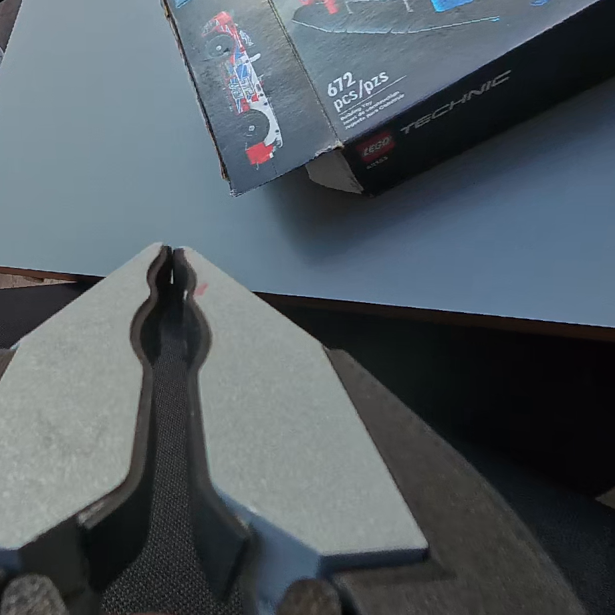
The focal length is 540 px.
Could you estimate how far the spot at (x=531, y=107) is from the camera (meters)? Answer: Measured from the camera, the spot at (x=531, y=107) is 0.357m away.
What distance is the spot at (x=364, y=477) from the camera at (meters)? Answer: The spot at (x=364, y=477) appears at a camera distance of 0.077m.
Which one is closer to the lens, the spot at (x=229, y=377) or the spot at (x=62, y=555), in this image? Answer: Between the spot at (x=62, y=555) and the spot at (x=229, y=377), the nearer to the camera turns out to be the spot at (x=62, y=555).
Quick one: depth of the spot at (x=597, y=69) (meters)? Answer: In camera coordinates, the spot at (x=597, y=69) has a depth of 0.348m.
In this picture, how far from the camera is the spot at (x=236, y=368) (meters)? Answer: The distance between the lens and the spot at (x=236, y=368) is 0.092m.
